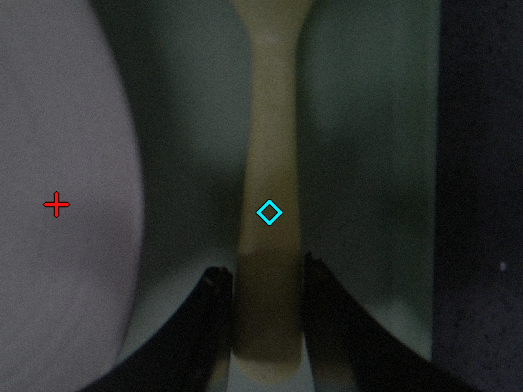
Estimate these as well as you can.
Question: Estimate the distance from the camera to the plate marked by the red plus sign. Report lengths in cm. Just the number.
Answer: 12.8

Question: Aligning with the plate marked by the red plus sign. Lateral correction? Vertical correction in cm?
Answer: 6.7 left / 2.0 up

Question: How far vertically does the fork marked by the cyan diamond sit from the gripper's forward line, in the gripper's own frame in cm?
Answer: 2.4 up

